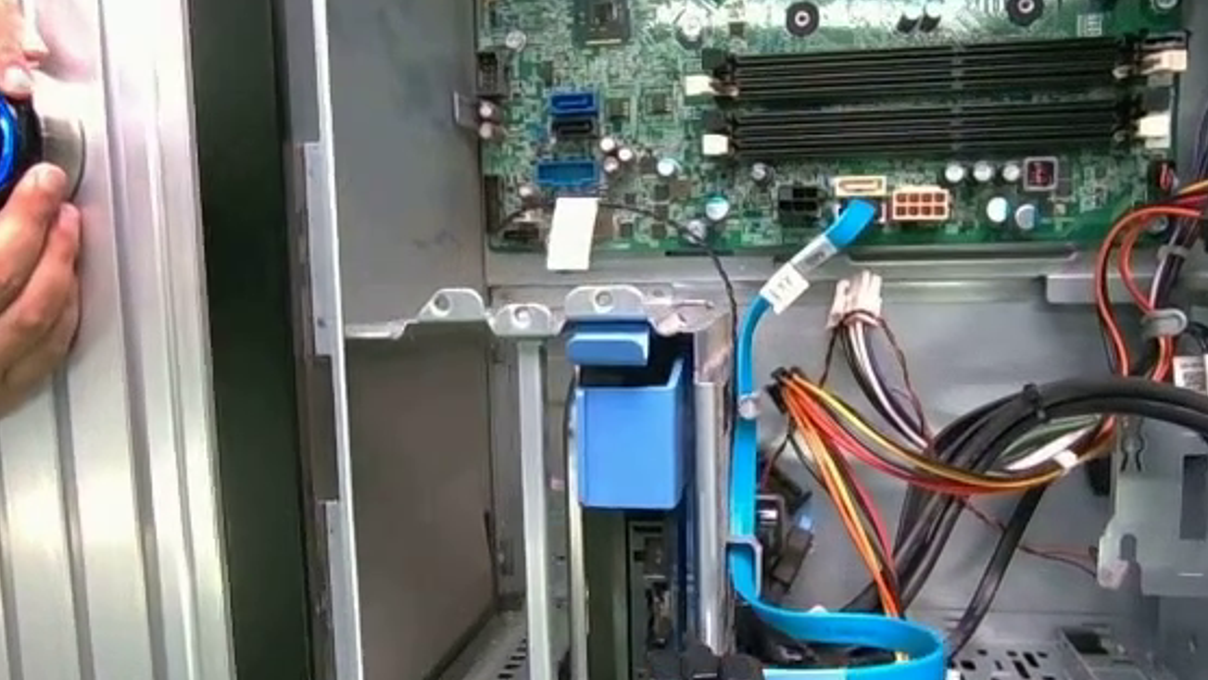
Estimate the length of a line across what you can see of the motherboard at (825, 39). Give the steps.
Actual span ≈ 23.9 cm
Opposite edges: (481, 39), (1180, 39)
Span in pixels = 1180 - 481 = 699 px
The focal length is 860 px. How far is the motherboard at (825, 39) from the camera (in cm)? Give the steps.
Depth = focal length * actual span / span in pixels = 860 * 23.9 / 699 = 29.4 cm
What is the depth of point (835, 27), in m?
0.301
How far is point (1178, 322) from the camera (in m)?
0.261
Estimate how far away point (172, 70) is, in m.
0.364
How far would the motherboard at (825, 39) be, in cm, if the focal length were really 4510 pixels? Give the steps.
Depth = focal length * actual span / span in pixels = 4510 * 23.9 / 699 = 154.2 cm
